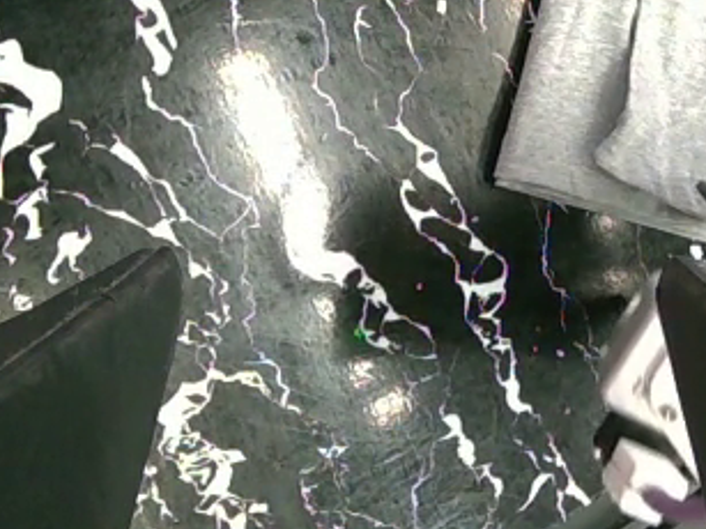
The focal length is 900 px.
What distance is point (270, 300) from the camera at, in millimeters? 378 millimeters from the camera.
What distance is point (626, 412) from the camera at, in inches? 10.9 inches, roughly.
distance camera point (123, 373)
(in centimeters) Point (123, 373) sits about 12.8 centimeters away.
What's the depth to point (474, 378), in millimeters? Its depth is about 420 millimeters.
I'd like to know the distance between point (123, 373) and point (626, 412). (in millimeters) Close to 191 millimeters.
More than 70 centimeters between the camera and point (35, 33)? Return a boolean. false
